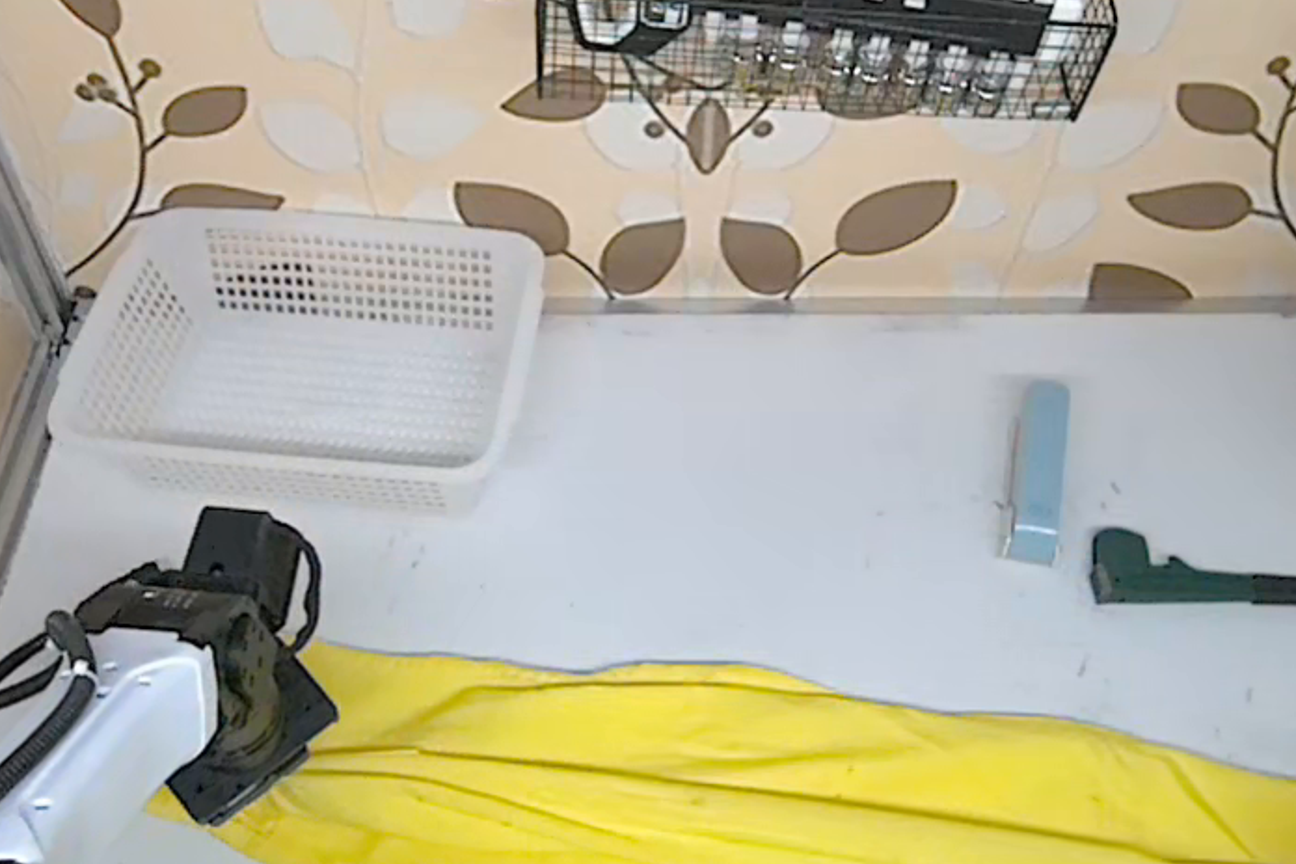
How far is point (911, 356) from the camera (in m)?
1.210
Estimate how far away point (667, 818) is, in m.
0.871
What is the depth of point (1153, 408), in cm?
115.7
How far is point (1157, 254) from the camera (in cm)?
122.9
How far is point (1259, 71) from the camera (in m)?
1.078
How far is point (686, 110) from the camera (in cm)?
111.6
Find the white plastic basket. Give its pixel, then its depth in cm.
(237, 356), 118.1 cm
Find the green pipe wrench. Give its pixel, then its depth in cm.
(1120, 567), 103.3 cm
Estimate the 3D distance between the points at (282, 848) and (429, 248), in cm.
50.4
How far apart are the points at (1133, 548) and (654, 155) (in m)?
0.494
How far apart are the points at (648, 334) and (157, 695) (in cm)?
71.8
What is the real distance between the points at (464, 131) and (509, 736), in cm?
49.1
